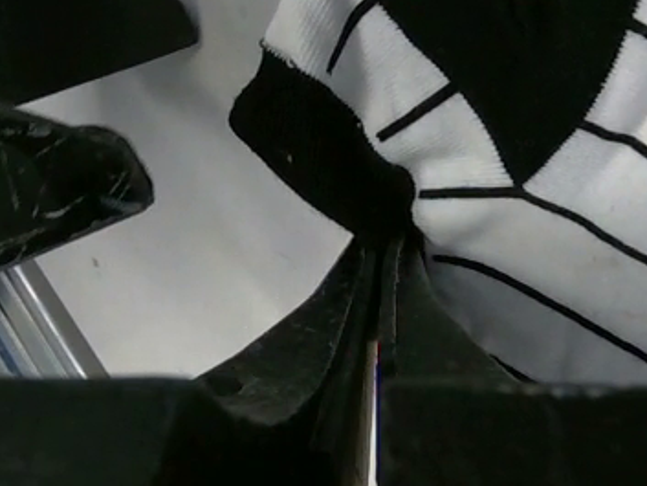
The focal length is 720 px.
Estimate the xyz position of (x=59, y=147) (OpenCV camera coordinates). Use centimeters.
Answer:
(-4.0, -1.5, 11.4)

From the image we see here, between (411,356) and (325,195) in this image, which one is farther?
(325,195)

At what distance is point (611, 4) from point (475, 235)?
1.89 inches

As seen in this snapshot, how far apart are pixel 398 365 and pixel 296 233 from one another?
0.347 ft

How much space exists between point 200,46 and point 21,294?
20.1cm

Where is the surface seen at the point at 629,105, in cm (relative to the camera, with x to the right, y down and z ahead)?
(4.5, -2.0, 10.1)

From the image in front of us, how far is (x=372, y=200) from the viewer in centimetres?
13.9

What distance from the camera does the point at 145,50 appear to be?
0.619 feet

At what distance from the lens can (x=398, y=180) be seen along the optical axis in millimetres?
138

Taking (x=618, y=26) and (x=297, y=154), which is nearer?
(x=618, y=26)

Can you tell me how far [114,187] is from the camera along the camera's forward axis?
11.9 centimetres

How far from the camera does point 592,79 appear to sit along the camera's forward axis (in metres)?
0.102

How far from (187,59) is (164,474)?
173 mm

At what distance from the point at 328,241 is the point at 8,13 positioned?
97 millimetres

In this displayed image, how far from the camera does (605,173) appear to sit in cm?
10.8

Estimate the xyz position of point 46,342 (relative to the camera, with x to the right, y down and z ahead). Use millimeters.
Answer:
(-121, 43, 341)

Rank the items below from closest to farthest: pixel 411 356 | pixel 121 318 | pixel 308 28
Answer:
pixel 411 356
pixel 308 28
pixel 121 318

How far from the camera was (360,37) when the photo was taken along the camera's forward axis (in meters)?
0.128

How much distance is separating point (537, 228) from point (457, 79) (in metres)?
0.029

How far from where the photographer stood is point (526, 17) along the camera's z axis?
10.6 cm

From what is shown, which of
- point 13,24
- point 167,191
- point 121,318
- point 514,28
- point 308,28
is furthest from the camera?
point 121,318

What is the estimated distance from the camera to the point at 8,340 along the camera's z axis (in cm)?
38.1

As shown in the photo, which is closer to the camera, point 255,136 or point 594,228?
point 594,228
